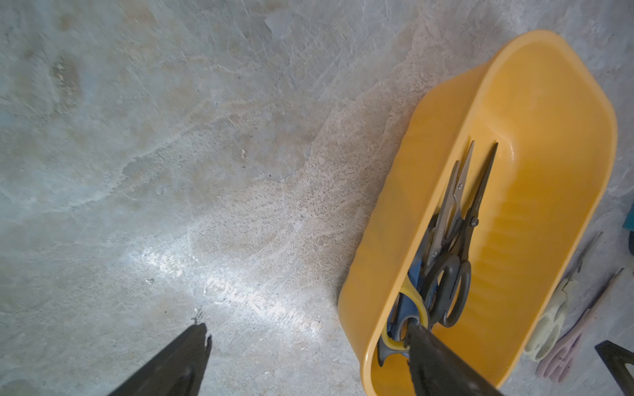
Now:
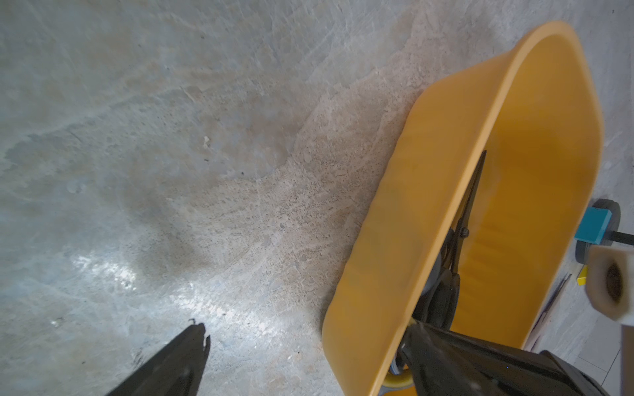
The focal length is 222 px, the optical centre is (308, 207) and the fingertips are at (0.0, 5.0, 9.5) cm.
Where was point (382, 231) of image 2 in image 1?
[385, 219]
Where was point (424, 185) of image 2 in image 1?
[416, 179]
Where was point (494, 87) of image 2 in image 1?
[470, 94]
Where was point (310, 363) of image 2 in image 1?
[329, 332]
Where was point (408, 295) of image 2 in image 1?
[395, 276]
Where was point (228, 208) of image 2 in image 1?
[260, 202]
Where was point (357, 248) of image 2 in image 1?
[366, 235]
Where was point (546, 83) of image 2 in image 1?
[544, 79]
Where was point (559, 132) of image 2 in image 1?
[569, 121]
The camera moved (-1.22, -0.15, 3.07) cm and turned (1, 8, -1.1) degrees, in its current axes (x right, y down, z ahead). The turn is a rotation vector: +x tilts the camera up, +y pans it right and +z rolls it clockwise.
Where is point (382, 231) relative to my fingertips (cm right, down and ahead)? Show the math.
Same point in image 1: (385, 219)
Lens distortion: small
Corrected for the turn = (385, 219) rotated by (-1, -8, 1.1) degrees = (351, 224)
Shift in x = 351 − 382 = -31 px
Pixels from centre = 351 − 308 = 43 px
Depth = (focal length × move right − pixels from centre × move ahead) / shift = (222 × (-1.22) − 43 × 3.07) / (-31) = (-270.84 − 132.01) / (-31) = -402.85 / (-31) = 13.0 cm
Right of the camera = (x − centre x) × depth / focal length = (382 − 308) × 13.0 / 222 = 4.3 cm
Down from the camera = (y − centre y) × depth / focal length = (231 − 207) × 13.0 / 222 = 1.4 cm
From the fingertips = (right, down, depth) − fingertips = (4.3, 1.4, 13.0) − (0.0, 5.0, 9.5) = (4.3, -3.6, 3.5) cm
Between the fingers? no
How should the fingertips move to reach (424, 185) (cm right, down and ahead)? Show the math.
Same point in image 1: (416, 179)
Lens distortion: small
Corrected for the turn = (416, 179) rotated by (-1, -8, 1.1) degrees = (380, 186)
Shift in x = 380 − 424 = -44 px
Pixels from centre = 380 − 308 = 72 px
Depth = (focal length × move right − pixels from centre × move ahead) / shift = (222 × (-1.22) − 72 × 3.07) / (-44) = (-270.84 − 221.04) / (-44) = -491.88 / (-44) = 11.2 cm
Right of the camera = (x − centre x) × depth / focal length = (424 − 308) × 11.2 / 222 = 5.9 cm
Down from the camera = (y − centre y) × depth / focal length = (185 − 207) × 11.2 / 222 = -1.1 cm
From the fingertips = (right, down, depth) − fingertips = (5.9, -1.1, 11.2) − (0.0, 5.0, 9.5) = (5.9, -6.1, 1.7) cm
Between the fingers? no
